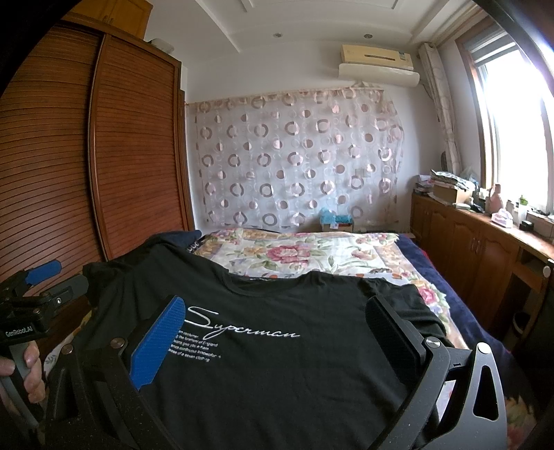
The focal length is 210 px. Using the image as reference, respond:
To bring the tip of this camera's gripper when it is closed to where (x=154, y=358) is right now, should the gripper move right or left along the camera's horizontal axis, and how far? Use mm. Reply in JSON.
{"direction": "left", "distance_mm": 53}

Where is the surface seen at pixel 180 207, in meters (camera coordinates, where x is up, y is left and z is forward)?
(0.182, 0.644, 1.323)

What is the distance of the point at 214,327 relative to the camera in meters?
0.324

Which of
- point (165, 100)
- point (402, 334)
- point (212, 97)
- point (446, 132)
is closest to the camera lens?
point (402, 334)

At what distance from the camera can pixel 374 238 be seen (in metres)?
1.359

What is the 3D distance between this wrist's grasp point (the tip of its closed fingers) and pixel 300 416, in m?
0.167

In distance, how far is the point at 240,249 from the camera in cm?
132.5

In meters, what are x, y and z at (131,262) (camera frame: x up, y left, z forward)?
(-0.058, 0.311, 0.381)

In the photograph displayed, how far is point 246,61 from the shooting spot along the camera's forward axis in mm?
1739

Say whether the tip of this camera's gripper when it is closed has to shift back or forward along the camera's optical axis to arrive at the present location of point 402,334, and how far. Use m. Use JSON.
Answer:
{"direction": "back", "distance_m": 0.059}

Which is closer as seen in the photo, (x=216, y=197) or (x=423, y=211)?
(x=423, y=211)

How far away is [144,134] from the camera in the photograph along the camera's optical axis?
91.8 cm

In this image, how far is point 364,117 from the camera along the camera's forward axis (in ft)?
5.820

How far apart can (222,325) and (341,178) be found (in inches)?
77.97

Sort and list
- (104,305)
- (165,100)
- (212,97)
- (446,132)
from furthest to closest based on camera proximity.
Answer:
(212,97) > (446,132) > (165,100) > (104,305)

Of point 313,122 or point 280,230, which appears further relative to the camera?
point 280,230

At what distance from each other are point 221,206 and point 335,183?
1.231 m

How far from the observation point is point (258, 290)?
1.419 ft

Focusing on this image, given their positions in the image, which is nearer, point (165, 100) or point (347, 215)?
point (165, 100)

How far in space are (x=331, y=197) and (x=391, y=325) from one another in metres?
2.127

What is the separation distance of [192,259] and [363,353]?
0.391m

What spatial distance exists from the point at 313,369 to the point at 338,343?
0.061 meters

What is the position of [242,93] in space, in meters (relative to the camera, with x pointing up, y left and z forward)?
(1.481, 0.363, 1.873)

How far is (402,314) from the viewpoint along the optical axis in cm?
31.1

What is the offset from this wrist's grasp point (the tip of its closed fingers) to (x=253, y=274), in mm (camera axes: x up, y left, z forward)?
(-154, 112, 894)

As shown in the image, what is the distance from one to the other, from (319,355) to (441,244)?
1.735 meters

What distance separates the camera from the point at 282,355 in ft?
0.872
